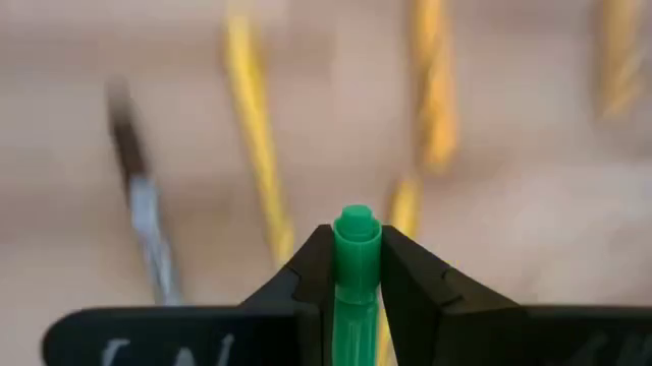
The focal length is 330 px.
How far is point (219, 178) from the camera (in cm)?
17.9
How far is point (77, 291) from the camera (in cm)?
15.6
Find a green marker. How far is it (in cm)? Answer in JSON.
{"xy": [359, 229], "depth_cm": 9.3}
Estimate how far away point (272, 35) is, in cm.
19.0
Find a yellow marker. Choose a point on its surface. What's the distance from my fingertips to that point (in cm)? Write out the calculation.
Where the fingertips would meet: at (359, 243), depth: about 11.0 cm
Yellow marker: at (246, 70), depth: about 17.6 cm
Ahead = object depth - fingertip depth = 17.6 - 11.0 = 6.6 cm
Right of the fingertips: about -5.4 cm
Down from the fingertips: about -8.1 cm
Total distance = sqrt(ahead^2 + right^2 + down^2) = sqrt(6.6^2 + (-5.4)^2 + (-8.1)^2) = 11.8 cm
